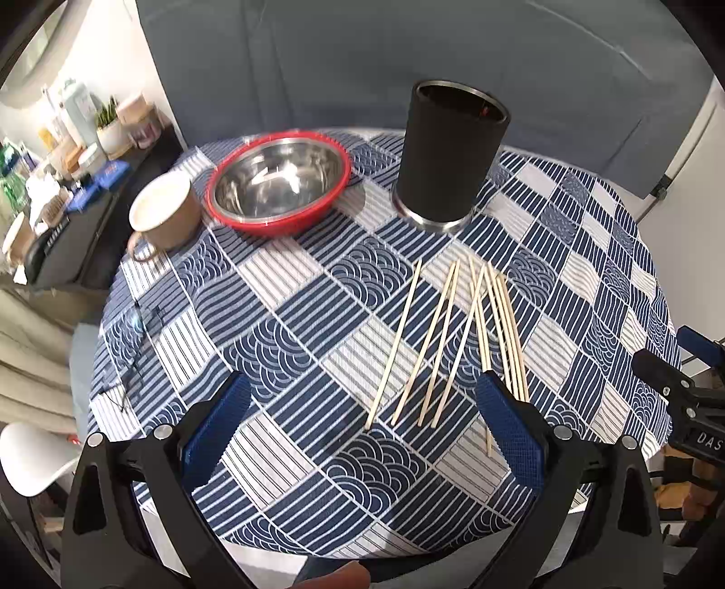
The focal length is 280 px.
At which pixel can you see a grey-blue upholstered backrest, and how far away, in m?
(363,59), 0.313 m

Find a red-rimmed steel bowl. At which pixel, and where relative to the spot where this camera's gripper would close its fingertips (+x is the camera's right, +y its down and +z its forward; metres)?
(279, 181), offset (-0.113, -0.192, 0.223)

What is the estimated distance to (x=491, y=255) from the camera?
33.0 centimetres

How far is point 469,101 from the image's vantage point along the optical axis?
25.4 cm

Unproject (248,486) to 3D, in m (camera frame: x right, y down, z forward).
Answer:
(-0.106, 0.181, 0.203)

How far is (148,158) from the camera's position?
33.8 centimetres

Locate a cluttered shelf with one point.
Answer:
(68, 150)

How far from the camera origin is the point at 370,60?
12.40 inches

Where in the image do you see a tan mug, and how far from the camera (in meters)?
(166, 213), 0.269 meters

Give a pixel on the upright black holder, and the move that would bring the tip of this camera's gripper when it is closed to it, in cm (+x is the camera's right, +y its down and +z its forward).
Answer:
(451, 156), offset (9.2, -17.5, 11.8)

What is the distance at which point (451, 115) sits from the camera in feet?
0.686

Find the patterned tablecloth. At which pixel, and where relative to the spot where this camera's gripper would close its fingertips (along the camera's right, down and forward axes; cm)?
(281, 317), offset (-8.2, -1.1, 15.3)

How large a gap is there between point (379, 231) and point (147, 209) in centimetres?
31.0

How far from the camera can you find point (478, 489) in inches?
8.09

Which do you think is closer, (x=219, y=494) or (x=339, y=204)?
(x=219, y=494)

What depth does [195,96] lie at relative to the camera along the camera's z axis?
0.337 meters

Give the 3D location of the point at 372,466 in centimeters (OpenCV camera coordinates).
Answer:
(1.1, 15.6, 22.0)

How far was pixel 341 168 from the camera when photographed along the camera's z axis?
0.308 m

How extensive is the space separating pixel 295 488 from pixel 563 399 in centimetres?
30.4

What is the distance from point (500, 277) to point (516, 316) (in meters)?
0.053

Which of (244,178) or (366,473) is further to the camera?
(244,178)

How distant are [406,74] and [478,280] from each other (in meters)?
0.339

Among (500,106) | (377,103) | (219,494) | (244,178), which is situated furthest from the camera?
(377,103)
